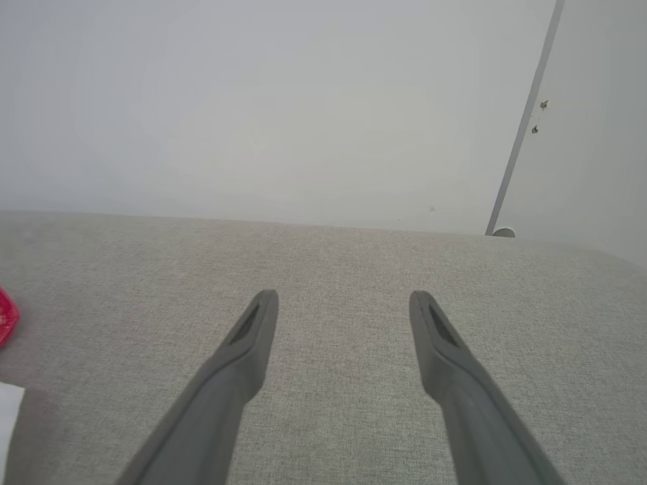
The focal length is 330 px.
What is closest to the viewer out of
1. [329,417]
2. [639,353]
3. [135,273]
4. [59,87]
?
[329,417]

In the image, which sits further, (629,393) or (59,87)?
(59,87)

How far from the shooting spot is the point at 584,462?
16.7 cm

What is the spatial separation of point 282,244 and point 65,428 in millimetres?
216

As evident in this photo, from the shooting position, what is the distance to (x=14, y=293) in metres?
0.278

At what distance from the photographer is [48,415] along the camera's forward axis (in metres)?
0.191

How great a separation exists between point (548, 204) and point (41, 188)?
921 millimetres

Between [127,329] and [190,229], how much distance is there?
156 mm

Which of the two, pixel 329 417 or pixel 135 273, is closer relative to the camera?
pixel 329 417

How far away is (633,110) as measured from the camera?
480 millimetres

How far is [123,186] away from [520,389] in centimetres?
63.6

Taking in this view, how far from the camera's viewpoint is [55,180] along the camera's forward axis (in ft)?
1.945

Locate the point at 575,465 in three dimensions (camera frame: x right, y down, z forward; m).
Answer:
(0.135, 0.120, 0.165)

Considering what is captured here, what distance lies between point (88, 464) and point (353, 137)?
1.510 ft

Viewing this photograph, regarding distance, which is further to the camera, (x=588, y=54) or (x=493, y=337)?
(x=588, y=54)

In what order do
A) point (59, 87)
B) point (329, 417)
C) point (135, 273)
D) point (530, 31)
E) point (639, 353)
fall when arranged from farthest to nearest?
point (59, 87), point (530, 31), point (135, 273), point (639, 353), point (329, 417)

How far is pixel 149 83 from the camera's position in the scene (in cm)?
48.7

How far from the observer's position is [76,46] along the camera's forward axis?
1.524ft

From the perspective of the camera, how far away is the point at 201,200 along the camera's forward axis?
23.10 inches

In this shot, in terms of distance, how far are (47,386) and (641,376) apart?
1.277 feet

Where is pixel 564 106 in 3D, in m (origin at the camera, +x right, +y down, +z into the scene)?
(0.378, -0.214, 0.493)

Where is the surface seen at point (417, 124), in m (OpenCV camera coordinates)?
(0.139, -0.174, 0.482)

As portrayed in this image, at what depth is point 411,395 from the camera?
20.0 cm
